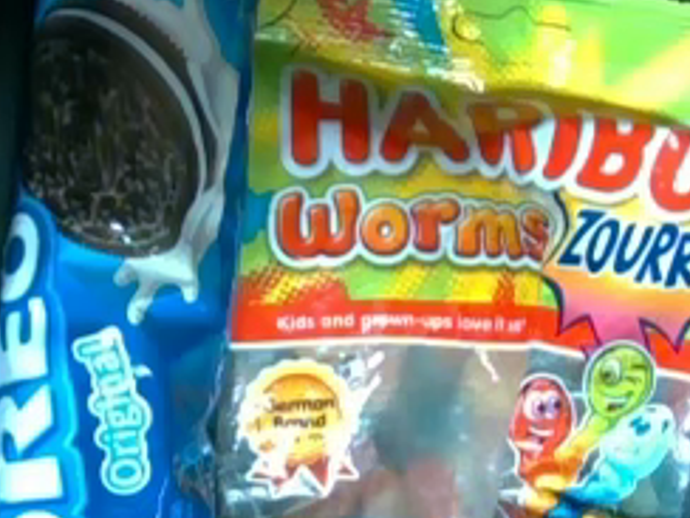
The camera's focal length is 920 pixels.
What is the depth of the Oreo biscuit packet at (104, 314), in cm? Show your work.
Real size ≈ 4.4 cm
Opposite edges: (2, 305), (224, 326)
Apparent size = √((224 - 2)² + (326 - 305)²) = 223 px
Distance from the camera = focal length · real size / apparent size = 920 · 4.4 / 223 = 18.2 cm
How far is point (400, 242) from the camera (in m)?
0.201
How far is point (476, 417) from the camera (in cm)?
21.1
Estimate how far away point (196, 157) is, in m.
0.173
